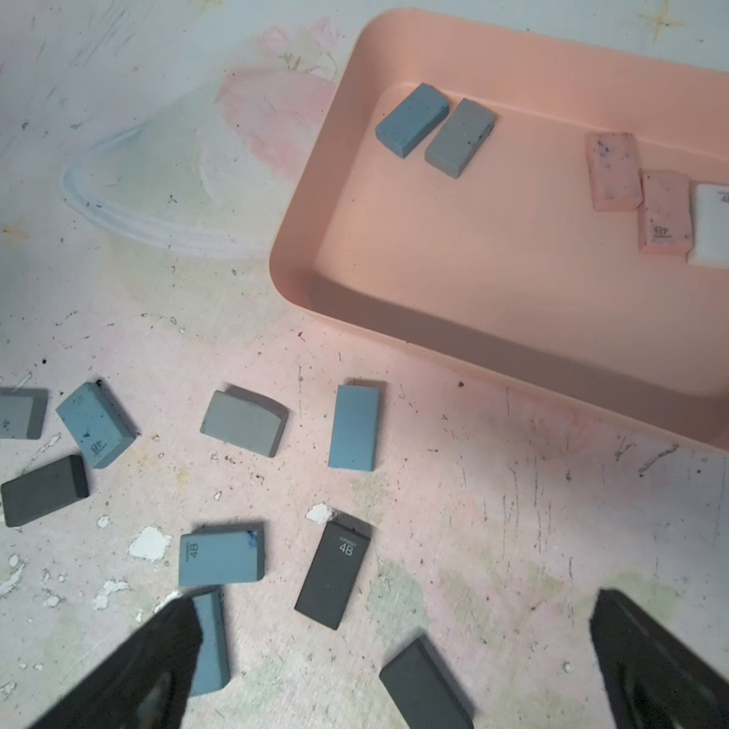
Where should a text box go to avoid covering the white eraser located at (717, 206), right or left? left
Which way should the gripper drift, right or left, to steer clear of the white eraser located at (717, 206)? left
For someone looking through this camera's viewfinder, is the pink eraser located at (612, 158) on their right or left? right
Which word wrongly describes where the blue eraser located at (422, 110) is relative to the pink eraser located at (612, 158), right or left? right
